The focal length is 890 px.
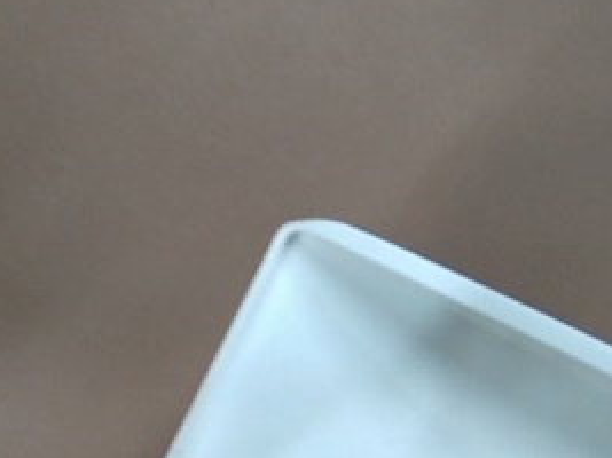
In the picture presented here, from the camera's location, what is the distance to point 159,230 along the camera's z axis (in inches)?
13.56

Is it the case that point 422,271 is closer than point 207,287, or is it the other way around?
point 422,271

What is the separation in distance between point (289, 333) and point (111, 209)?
0.160m

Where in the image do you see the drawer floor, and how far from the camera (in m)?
[514,452], 0.231 m

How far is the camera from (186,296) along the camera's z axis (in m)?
0.346

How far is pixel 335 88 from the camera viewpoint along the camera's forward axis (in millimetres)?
350

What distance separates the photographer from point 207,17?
1.130ft

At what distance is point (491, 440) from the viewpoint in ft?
0.752

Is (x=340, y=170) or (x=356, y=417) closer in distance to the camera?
(x=356, y=417)

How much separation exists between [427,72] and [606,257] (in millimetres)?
104

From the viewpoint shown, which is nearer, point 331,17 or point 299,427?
point 299,427

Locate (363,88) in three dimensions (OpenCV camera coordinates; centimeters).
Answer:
(2.2, -5.4, 35.1)

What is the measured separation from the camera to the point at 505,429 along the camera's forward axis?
0.746 ft

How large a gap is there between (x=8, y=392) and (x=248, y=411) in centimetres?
17.0

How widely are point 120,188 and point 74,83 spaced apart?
4.3cm

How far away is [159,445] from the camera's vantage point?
346 millimetres

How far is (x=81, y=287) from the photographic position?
342mm

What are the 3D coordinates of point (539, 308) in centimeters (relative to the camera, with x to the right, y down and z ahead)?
(9.4, 3.2, 35.9)
